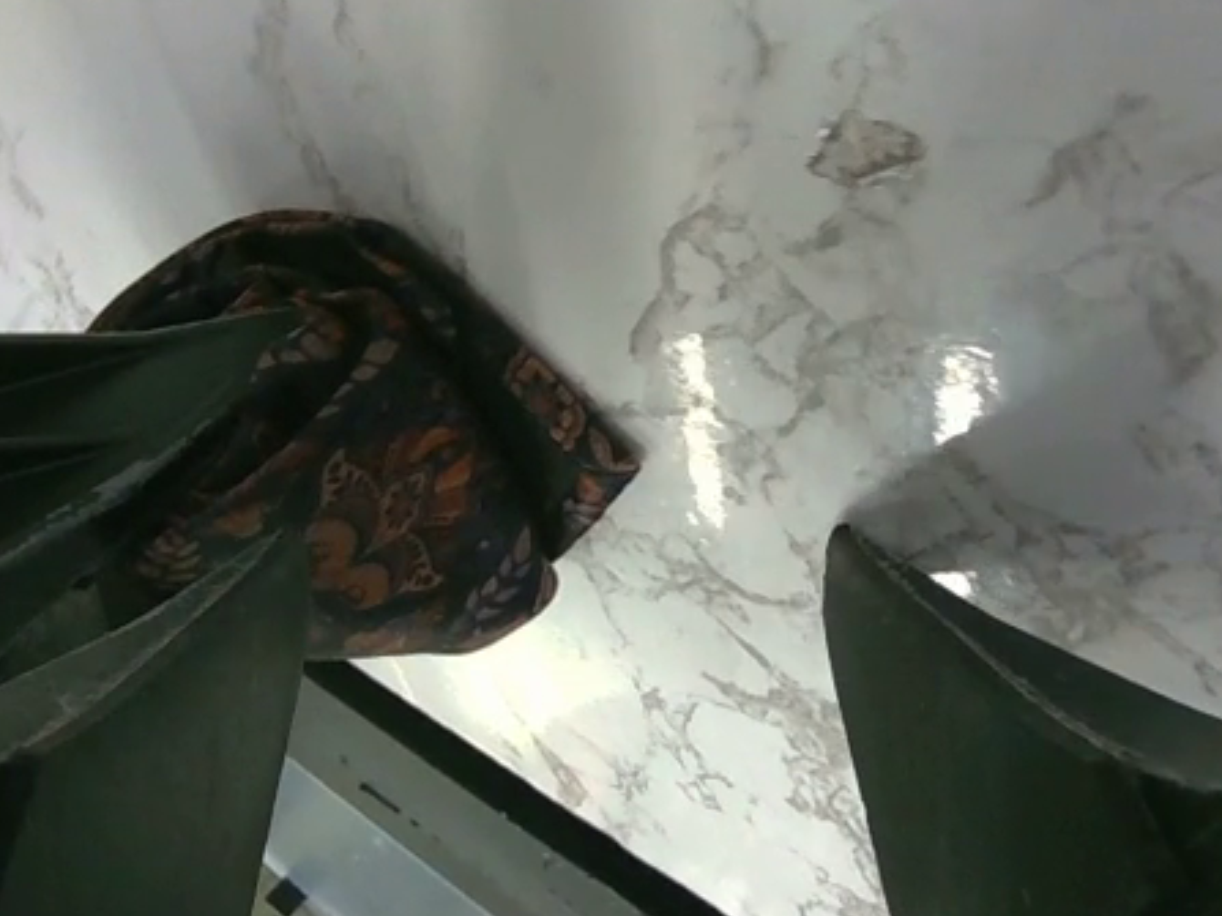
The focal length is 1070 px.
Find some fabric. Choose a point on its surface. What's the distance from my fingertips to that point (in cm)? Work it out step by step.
Where the fingertips would meet: at (566, 559), depth ≈ 14.9 cm
Fabric: at (436, 460), depth ≈ 17.2 cm
Forward = object depth - fingertip depth = 17.2 - 14.9 = 2.3 cm
Right of the fingertips ≈ -2.1 cm
Down from the fingertips ≈ -1.3 cm
Distance = sqrt(forward^2 + right^2 + down^2) = sqrt(2.3^2 + (-2.1)^2 + (-1.3)^2) = 3.4 cm
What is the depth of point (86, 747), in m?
0.082
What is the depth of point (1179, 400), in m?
0.102
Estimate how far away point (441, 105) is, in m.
0.146
